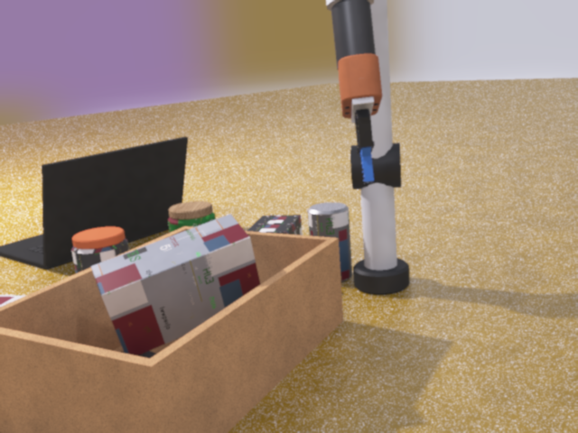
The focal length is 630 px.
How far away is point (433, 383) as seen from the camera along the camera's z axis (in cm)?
70.1

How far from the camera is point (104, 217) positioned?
4.184 ft

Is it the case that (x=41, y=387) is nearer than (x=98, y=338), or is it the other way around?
(x=41, y=387)

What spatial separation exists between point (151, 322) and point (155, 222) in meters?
0.693

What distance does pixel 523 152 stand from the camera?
2011mm

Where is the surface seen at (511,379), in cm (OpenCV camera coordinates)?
(24.5, 17.9, 69.7)

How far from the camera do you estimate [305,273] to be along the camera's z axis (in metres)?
0.774

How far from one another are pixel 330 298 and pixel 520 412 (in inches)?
11.24

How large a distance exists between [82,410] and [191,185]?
136.5 cm

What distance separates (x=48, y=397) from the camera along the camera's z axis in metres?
0.616

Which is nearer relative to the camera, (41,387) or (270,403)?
(41,387)

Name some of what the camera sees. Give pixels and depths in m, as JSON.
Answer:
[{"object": "laptop", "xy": [104, 198], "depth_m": 1.256}, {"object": "box", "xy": [176, 283], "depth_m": 0.714}]

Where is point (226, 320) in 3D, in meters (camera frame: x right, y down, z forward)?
(-0.062, 0.103, 0.628)

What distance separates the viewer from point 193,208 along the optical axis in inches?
43.15

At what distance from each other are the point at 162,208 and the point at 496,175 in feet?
2.973

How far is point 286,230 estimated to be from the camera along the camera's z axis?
1.082 m

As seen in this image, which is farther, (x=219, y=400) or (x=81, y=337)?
(x=81, y=337)

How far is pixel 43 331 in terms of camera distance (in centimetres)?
74.1
